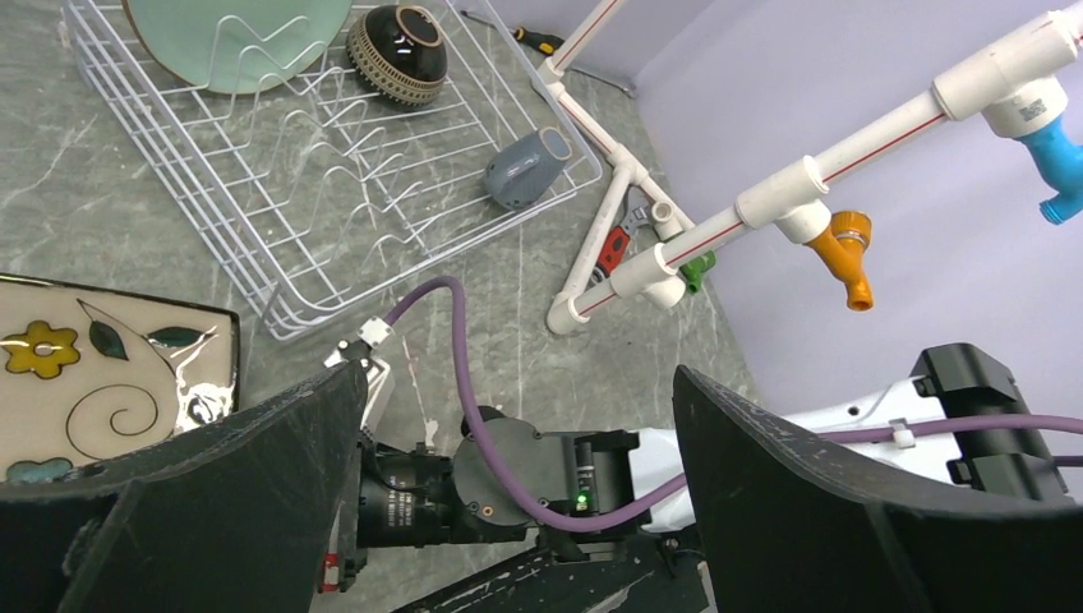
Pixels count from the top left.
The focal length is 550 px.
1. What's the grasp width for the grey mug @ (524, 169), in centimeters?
6.1
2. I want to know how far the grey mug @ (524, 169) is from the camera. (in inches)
23.1
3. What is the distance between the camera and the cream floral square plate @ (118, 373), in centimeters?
33.8
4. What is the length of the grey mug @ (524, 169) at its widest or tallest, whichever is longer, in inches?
4.0
